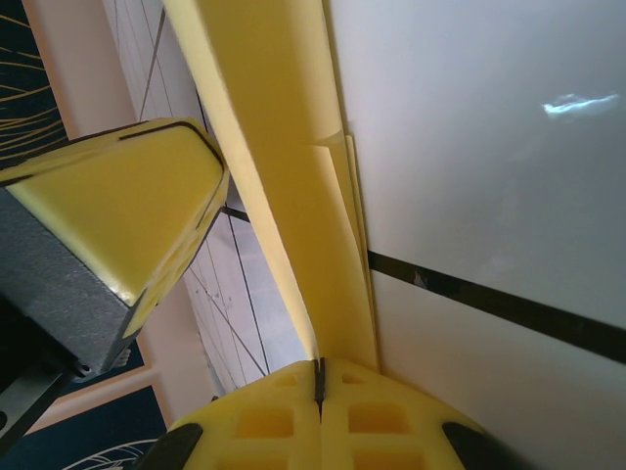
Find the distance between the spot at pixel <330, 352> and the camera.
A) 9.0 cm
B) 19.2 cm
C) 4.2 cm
A) 9.0 cm
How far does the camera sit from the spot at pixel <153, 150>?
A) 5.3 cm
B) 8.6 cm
B) 8.6 cm
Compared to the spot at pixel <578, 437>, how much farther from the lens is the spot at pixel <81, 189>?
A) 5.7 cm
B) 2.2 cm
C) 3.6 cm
C) 3.6 cm
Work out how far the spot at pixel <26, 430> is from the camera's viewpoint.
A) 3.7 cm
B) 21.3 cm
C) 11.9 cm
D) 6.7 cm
C) 11.9 cm
